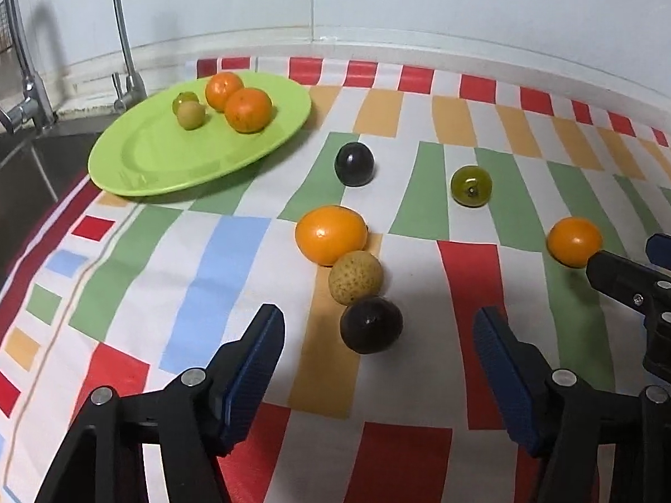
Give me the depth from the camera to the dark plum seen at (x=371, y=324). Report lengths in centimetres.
I'd say 13.8 centimetres.
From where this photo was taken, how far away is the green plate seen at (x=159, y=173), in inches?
Looks like 9.0 inches.
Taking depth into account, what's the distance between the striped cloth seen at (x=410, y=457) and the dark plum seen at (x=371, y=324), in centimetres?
Close to 6.0 centimetres.
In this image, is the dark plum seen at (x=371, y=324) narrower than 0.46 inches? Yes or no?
No.
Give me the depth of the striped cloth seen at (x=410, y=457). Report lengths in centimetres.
Maybe 11.5 centimetres.
